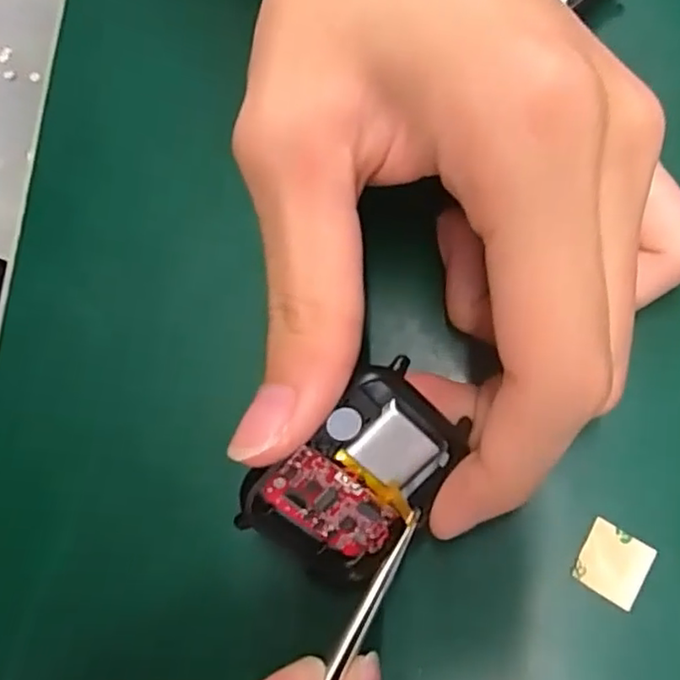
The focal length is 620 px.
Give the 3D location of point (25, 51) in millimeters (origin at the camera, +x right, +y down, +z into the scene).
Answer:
(-548, -515, 1183)

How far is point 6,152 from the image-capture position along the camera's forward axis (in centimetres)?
116.6

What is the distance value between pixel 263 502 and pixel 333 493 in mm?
15

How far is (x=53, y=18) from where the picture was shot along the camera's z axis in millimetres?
1171

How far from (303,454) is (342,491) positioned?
0.013m

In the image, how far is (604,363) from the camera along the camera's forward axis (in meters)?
0.101

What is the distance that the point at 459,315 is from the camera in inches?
5.99

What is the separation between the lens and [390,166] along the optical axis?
0.126 m

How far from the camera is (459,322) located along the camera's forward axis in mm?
153

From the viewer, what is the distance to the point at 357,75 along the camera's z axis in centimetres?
12.0

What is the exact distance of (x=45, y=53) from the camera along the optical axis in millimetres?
1168

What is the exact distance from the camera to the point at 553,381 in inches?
4.18

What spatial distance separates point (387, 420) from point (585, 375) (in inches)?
1.75

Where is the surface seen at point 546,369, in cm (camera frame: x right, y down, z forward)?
(3.7, 0.5, 10.5)

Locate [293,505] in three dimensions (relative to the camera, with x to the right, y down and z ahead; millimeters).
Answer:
(-9, 35, 135)
